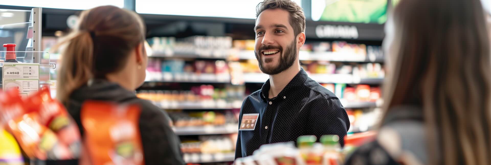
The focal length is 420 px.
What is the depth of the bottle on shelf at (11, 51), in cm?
221.1
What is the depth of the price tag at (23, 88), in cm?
219.7
